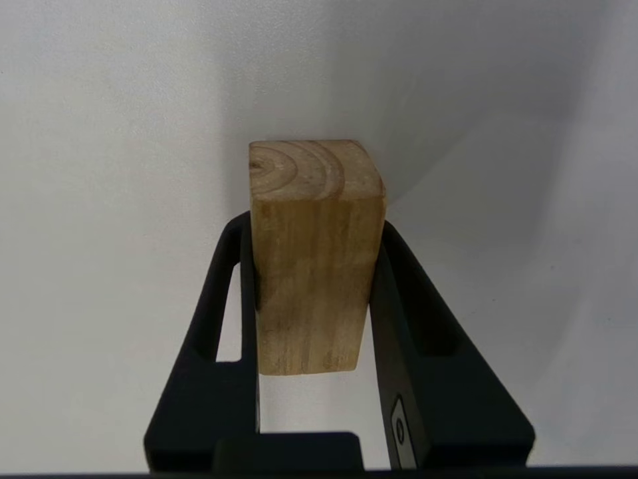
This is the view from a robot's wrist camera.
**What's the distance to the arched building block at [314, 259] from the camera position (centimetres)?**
9.6 cm.

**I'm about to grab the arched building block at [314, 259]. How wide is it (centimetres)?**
About 2.8 cm across.

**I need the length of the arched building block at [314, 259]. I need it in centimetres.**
It's 6.3 cm long.

